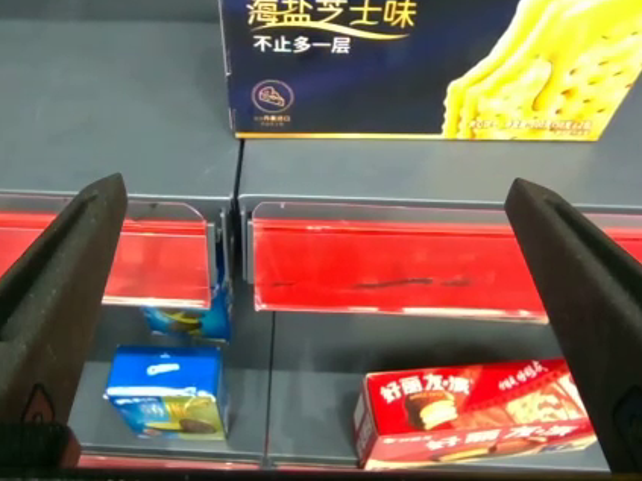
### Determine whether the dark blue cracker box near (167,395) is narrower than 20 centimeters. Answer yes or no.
yes

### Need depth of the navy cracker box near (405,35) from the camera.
18.6 centimeters

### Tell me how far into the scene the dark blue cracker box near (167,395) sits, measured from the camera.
44.2 centimeters

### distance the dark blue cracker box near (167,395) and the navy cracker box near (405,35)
37.7 centimeters

